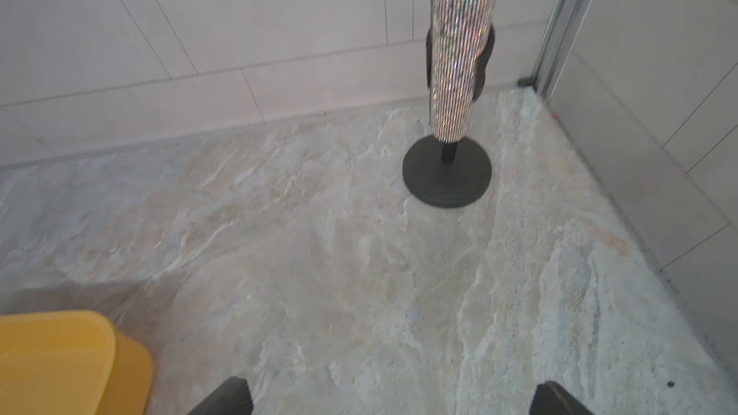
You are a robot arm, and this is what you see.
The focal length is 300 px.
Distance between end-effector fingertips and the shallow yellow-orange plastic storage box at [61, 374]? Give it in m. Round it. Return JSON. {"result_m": 0.38}
